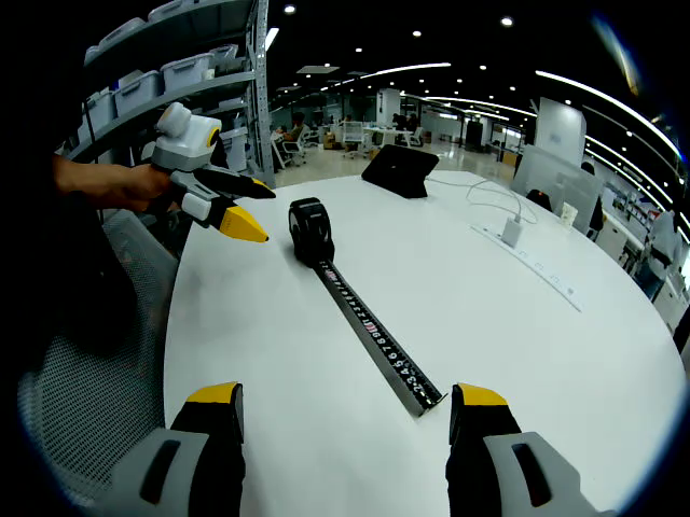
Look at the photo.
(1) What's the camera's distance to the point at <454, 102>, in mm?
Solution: 4256 millimetres
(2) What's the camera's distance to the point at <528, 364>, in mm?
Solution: 186 millimetres
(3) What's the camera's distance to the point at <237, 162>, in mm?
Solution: 1029 millimetres
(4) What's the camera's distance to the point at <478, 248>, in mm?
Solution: 371 millimetres
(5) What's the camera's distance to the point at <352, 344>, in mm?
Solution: 224 millimetres
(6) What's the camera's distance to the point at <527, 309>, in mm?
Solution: 251 millimetres
